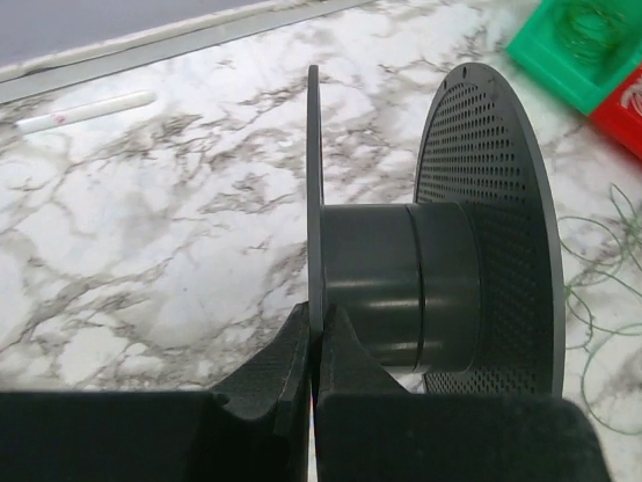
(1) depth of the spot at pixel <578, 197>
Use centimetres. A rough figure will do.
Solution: About 51 cm.
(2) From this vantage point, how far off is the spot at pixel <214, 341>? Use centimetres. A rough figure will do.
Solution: Around 42 cm.
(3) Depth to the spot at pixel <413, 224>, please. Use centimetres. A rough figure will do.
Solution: About 18 cm.
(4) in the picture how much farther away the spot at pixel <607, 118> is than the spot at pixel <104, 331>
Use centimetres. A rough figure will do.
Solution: Something like 9 cm.
